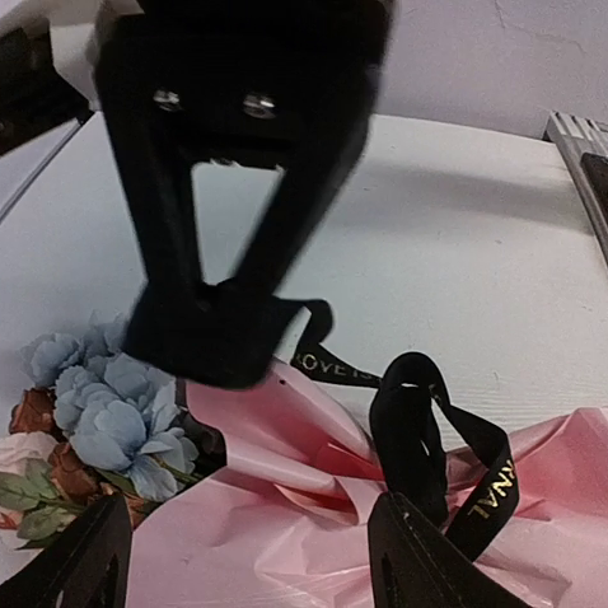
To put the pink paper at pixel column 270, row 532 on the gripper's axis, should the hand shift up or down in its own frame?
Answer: down
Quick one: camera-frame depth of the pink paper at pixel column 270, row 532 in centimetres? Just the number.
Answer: 18.3
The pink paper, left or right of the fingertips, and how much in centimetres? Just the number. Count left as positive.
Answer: -0.7
